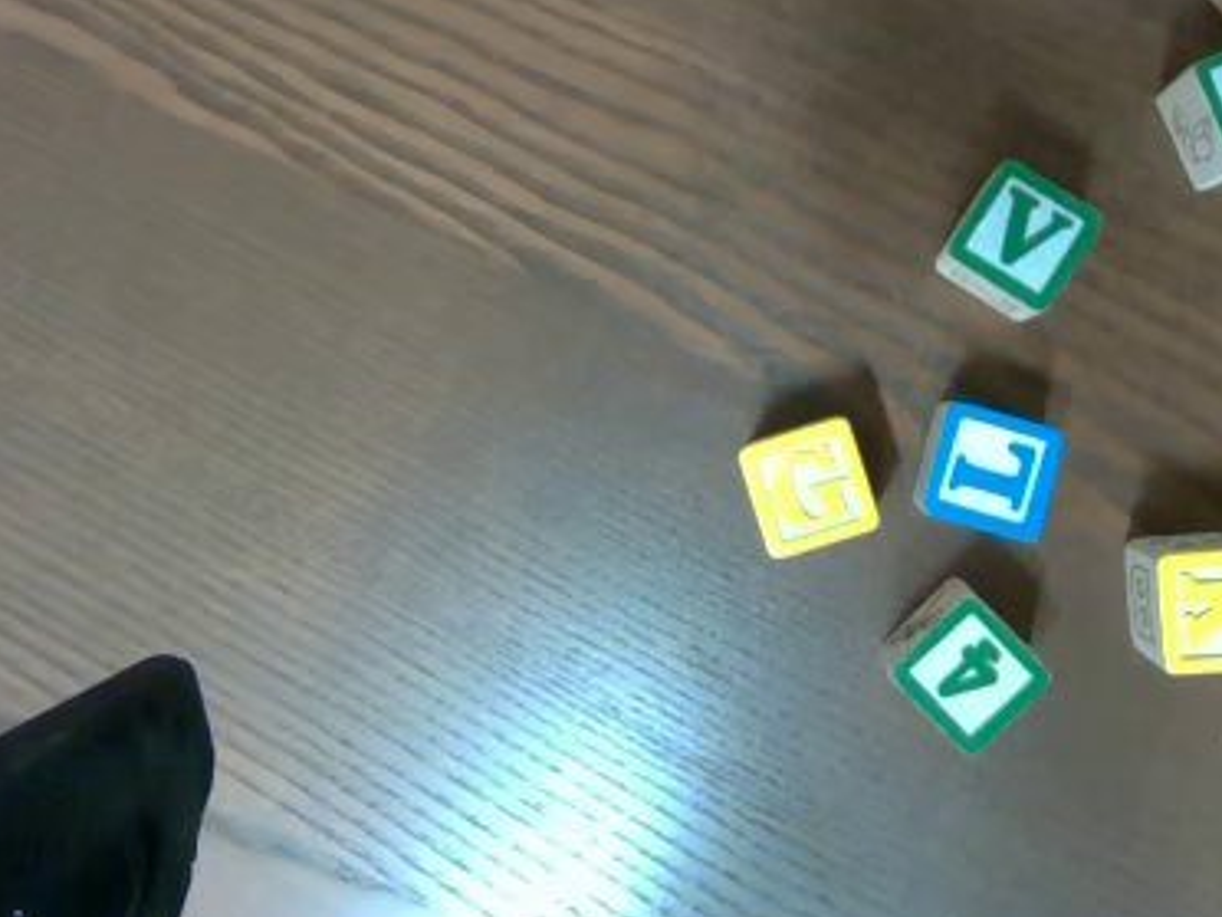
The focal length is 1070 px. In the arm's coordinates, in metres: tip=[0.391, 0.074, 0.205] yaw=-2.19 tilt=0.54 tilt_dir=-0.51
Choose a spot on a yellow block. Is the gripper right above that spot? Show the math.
Yellow block: at (803, 465)
Spot straight below the gripper: (754, 531)
Offset right in the picture ≈ 0.013 m
Offset up in the picture ≈ 0.018 m
Picture right, in the arm's axes = (cos(yaw), sin(yaw)) = (cos(-2.19), sin(-2.19)) = (-0.580, -0.814)
Picture up, in the arm's axes = (-sin(yaw), cos(yaw)) = (0.814, -0.580)
Move = offset right × picture right + offset up × picture up = 0.013 × (-0.580, -0.814) + 0.018 × (0.814, -0.580) = (0.007, -0.021) m
New position = tip + move = (0.391, 0.074) + (0.007, -0.021) = (0.398, 0.053) m
Length of the move = √(0.007² + (-0.021)²) = 0.022 m
Lined up (within 0.02 m)? 0.022 ≥ 0.02, so no
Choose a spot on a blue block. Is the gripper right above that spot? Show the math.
Blue block: at (990, 465)
Spot straight below the gripper: (754, 531)
Offset right in the picture ≈ 0.060 m
Offset up in the picture ≈ 0.018 m
Picture right, in the arm's axes = (cos(yaw), sin(yaw)) = (cos(-2.19), sin(-2.19)) = (-0.580, -0.814)
Picture up, in the arm's axes = (-sin(yaw), cos(yaw)) = (0.814, -0.580)
Move = offset right × picture right + offset up × picture up = 0.060 × (-0.580, -0.814) + 0.018 × (0.814, -0.580) = (-0.020, -0.059) m
New position = tip + move = (0.391, 0.074) + (-0.020, -0.059) = (0.371, 0.015) m
Length of the move = √((-0.020)² + (-0.059)²) = 0.062 m
Lined up (within 0.02 m)? 0.062 ≥ 0.02, so no
